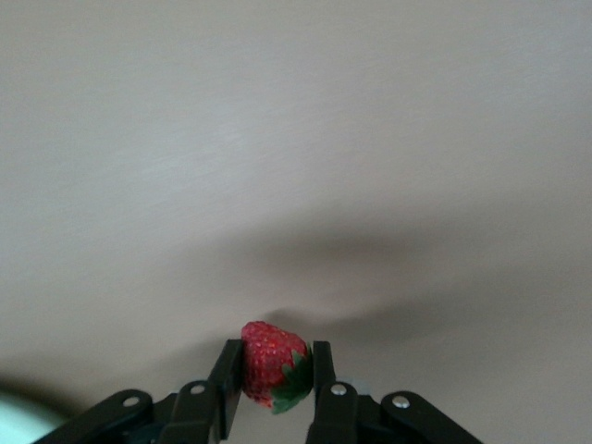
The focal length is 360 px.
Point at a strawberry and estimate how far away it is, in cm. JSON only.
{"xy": [271, 363], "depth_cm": 14.7}
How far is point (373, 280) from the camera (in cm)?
19.5
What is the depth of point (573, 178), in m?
0.193
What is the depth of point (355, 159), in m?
0.189
